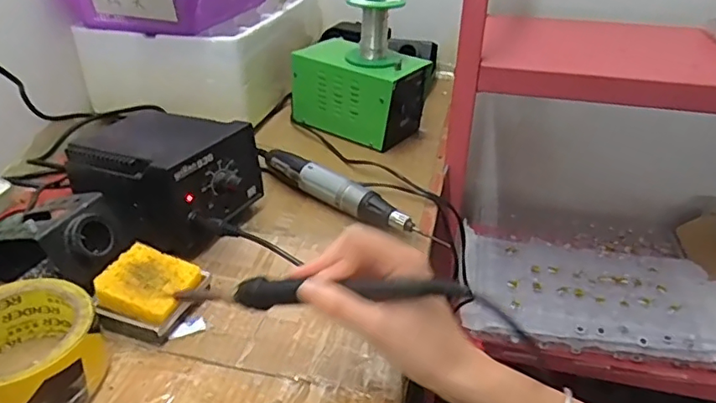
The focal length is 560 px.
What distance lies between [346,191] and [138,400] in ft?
0.885

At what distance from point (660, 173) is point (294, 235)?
2.261 ft

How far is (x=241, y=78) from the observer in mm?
682

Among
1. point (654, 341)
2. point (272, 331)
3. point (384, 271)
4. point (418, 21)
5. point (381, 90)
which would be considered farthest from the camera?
point (418, 21)

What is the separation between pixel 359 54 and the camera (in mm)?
685

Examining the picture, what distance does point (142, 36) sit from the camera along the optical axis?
670mm

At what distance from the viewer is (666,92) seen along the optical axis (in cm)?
57.2

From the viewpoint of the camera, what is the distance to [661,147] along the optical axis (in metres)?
0.889

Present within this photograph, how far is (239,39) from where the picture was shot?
2.165 feet

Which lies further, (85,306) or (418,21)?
(418,21)

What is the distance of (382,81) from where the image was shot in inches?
25.13

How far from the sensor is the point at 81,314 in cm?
37.1

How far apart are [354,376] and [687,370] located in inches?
20.92

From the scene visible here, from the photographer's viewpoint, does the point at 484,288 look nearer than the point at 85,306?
No

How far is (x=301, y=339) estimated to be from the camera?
418mm

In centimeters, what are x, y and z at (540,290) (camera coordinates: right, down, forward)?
(25.3, 12.3, 78.5)

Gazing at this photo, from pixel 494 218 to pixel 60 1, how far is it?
713mm

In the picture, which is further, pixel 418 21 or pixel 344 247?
pixel 418 21

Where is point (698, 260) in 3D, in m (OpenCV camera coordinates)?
(0.517, 0.090, 0.861)

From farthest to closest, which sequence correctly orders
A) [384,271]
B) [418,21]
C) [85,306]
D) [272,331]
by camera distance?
1. [418,21]
2. [272,331]
3. [85,306]
4. [384,271]

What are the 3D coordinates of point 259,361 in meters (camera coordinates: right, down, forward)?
(-0.071, 0.115, 0.403)

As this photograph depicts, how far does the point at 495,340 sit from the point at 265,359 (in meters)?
0.423

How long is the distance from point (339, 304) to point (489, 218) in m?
0.682
